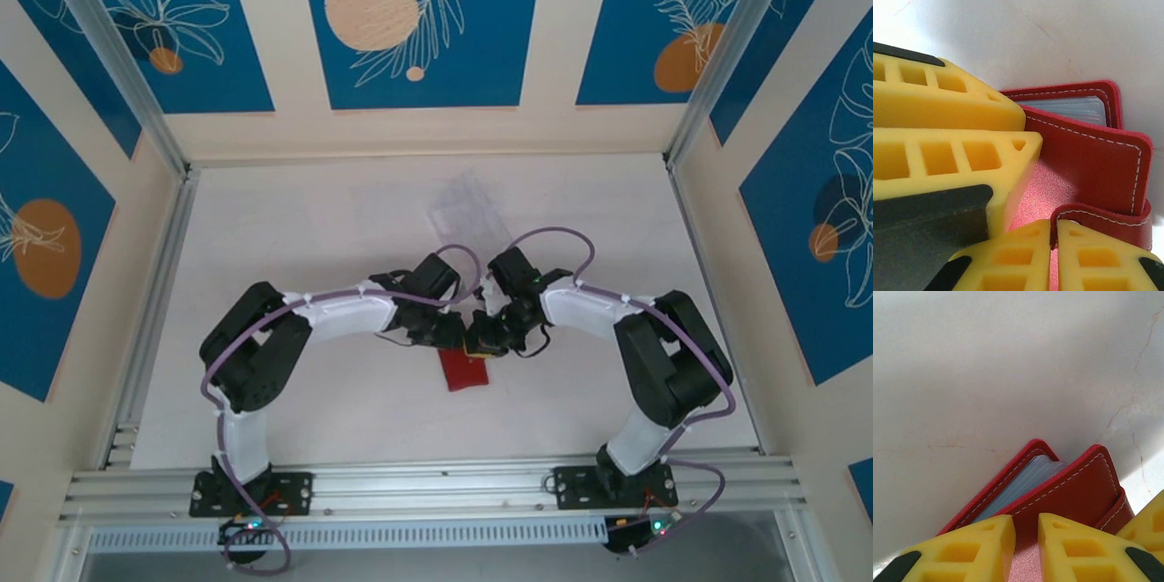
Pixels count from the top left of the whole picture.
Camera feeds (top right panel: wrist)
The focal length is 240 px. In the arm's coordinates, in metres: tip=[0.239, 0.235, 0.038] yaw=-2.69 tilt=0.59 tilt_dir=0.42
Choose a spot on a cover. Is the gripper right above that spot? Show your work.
Cover: at (1101, 157)
Going straight down, the gripper lands at: (1069, 213)
Offset right in the image ≈ 0.012 m
Offset up in the image ≈ 0.032 m
Image right, in the arm's axes = (cos(yaw), sin(yaw)) = (cos(-2.69), sin(-2.69)) = (-0.900, -0.436)
Image up, in the arm's axes = (-sin(yaw), cos(yaw)) = (0.436, -0.900)
Move = offset right * image right + offset up * image up = 0.012 * (-0.900, -0.436) + 0.032 * (0.436, -0.900) = (0.003, -0.034) m
New position = tip + move = (0.239, 0.235) + (0.003, -0.034) = (0.242, 0.201) m
Distance to move = sqrt(0.003^2 + (-0.034)^2) = 0.034 m
Lined up (within 0.02 m)? 0.034 >= 0.02, so no
